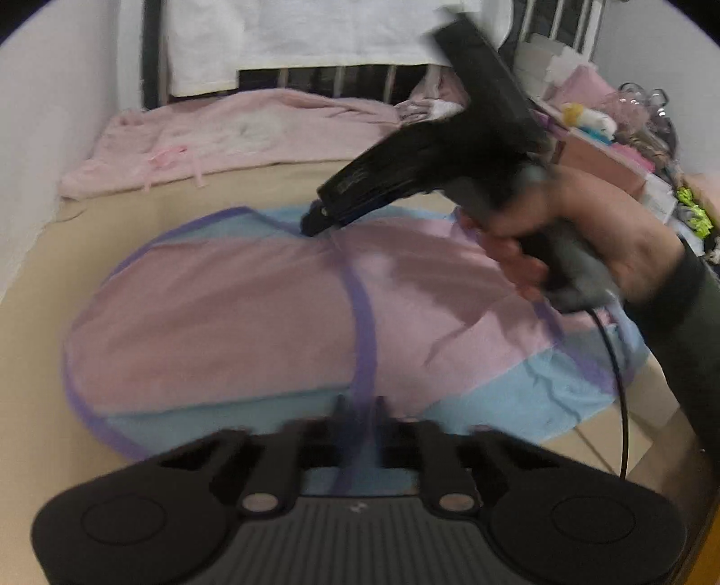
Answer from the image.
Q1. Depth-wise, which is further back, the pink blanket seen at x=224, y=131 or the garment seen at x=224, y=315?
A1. The pink blanket

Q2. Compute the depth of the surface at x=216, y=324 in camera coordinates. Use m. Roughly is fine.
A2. Roughly 0.20 metres

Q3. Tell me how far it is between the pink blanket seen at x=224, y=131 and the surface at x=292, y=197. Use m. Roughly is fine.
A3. Roughly 0.24 metres

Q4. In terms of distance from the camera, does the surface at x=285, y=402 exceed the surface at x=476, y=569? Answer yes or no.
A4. Yes

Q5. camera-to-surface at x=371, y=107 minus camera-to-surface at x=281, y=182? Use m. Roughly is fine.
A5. Roughly 0.27 metres

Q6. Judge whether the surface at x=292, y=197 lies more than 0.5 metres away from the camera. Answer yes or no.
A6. No

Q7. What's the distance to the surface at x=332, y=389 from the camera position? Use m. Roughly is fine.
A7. Roughly 0.18 metres

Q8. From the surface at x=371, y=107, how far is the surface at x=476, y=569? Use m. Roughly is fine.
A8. Roughly 0.81 metres

